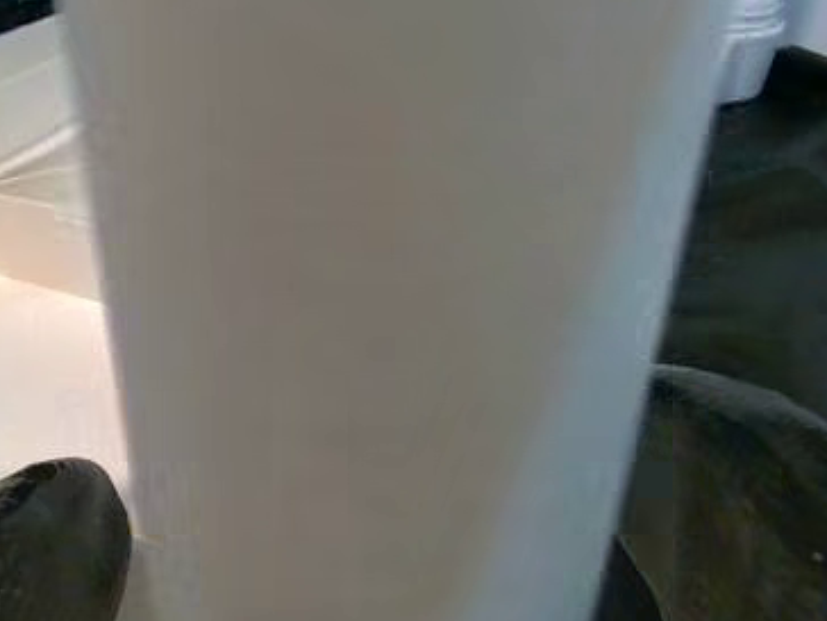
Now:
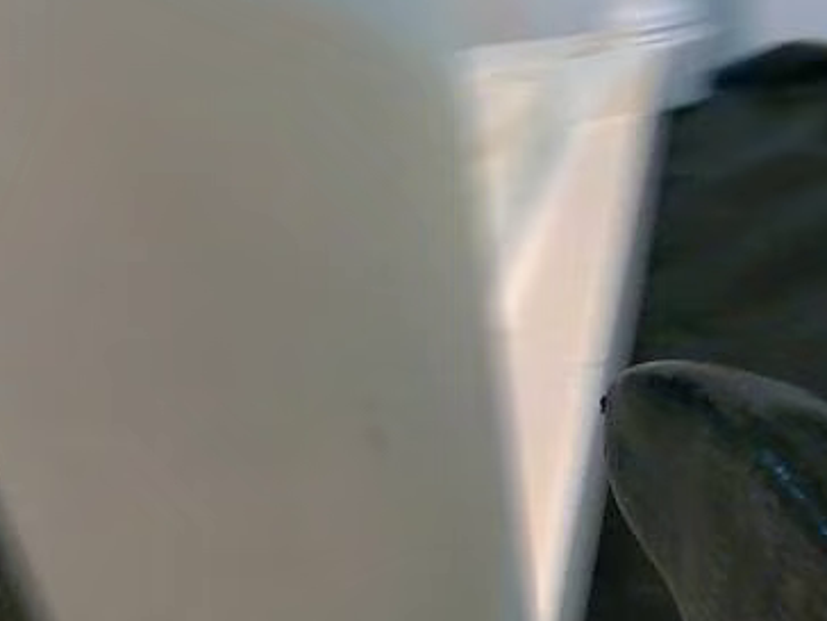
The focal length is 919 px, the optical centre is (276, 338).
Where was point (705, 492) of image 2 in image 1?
on the gripper
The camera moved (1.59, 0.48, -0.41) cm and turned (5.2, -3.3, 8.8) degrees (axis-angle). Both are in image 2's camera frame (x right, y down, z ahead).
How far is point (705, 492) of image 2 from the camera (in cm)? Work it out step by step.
In image 1: it moves with the camera, so can't triangulate
Depth ≈ 7.5 cm
